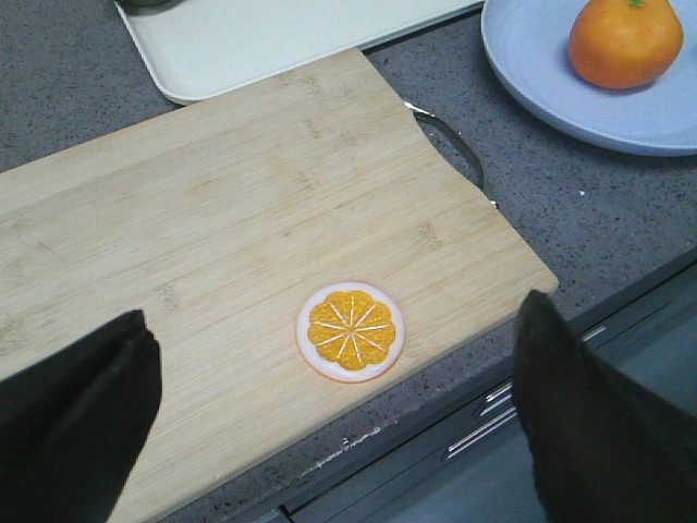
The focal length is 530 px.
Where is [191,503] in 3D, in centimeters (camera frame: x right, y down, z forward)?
(-7.4, 12.4, 25.0)

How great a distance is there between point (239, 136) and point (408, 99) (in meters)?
0.13

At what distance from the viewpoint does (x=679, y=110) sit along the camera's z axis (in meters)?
0.40

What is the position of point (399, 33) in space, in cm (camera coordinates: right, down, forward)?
(4.0, -16.6, 43.6)

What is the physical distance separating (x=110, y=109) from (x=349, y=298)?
0.24 meters

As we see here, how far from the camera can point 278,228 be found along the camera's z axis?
326 millimetres

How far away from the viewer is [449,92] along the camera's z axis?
16.32 inches

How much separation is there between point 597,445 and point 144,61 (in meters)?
0.42

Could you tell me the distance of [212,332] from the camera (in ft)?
0.95

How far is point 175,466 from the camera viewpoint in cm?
25.4

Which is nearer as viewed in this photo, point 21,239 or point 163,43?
point 21,239

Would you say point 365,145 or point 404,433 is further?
point 365,145

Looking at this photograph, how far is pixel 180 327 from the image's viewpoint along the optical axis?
291 millimetres

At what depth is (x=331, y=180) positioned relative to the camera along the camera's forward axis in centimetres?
34.6

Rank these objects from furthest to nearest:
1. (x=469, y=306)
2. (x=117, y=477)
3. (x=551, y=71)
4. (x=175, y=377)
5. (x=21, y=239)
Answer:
(x=551, y=71)
(x=21, y=239)
(x=469, y=306)
(x=175, y=377)
(x=117, y=477)

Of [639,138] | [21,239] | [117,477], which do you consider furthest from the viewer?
[639,138]

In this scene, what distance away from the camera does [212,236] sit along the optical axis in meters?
0.32

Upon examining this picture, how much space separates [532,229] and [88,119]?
32.5 centimetres

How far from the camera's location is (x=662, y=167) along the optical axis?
0.37m

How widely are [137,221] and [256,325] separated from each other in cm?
10.4

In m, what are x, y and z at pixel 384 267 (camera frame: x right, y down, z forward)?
(0.021, 0.018, 0.311)

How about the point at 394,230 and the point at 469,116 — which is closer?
the point at 394,230

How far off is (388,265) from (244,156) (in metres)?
0.12
